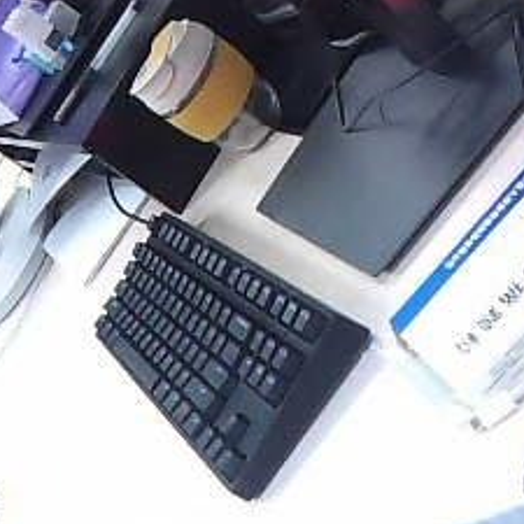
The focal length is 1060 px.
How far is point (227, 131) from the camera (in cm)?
96.7
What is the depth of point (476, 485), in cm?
54.9
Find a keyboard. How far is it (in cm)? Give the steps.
Position in the image: (241, 357)
Edge pixels: (175, 425), (266, 270)
Apparent size = sqrt((266 - 175)**2 + (425 - 270)**2) = 180 px
True size ~ 13.3 cm
Distance from the camera = focal length * true size / apparent size = 1060 * 13.3 / 180 = 78.3 cm
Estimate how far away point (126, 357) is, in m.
0.909
